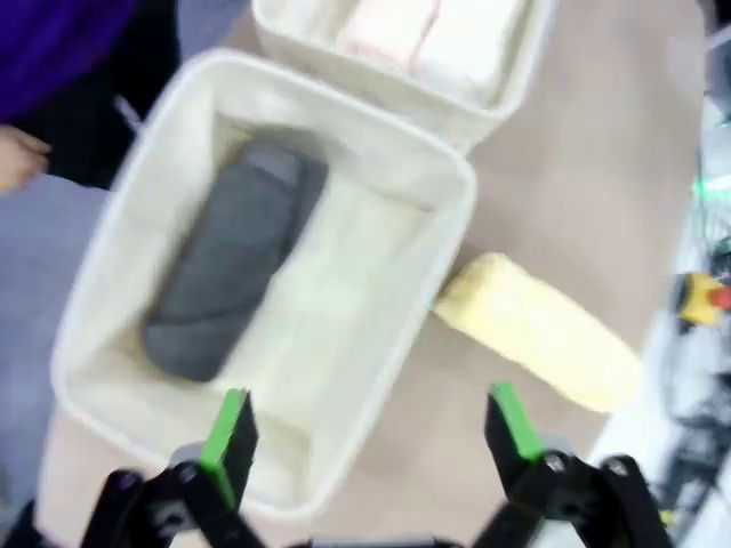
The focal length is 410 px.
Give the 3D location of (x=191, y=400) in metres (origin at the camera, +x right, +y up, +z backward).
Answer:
(-0.152, -0.105, -0.333)

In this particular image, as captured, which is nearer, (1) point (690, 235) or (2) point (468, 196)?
(2) point (468, 196)

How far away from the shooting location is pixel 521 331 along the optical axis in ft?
1.12

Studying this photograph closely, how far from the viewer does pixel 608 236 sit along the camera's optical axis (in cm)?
41.7

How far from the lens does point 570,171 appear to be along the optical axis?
409 millimetres

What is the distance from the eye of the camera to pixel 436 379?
401 mm

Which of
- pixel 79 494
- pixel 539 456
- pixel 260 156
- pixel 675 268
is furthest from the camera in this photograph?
pixel 675 268

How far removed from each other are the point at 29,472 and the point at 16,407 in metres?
0.25

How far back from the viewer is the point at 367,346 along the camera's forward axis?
0.33 meters

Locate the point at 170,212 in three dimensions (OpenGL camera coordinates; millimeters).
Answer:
(-159, 55, -311)

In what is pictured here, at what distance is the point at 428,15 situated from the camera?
1.066ft

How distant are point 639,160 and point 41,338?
1543 mm

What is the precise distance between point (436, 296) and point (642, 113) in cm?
36.8

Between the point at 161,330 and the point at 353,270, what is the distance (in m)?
0.18

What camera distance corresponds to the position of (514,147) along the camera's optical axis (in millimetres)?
401

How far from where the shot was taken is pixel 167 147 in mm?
265

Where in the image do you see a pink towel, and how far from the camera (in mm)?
[388,29], 316 mm

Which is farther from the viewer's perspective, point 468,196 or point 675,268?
point 675,268
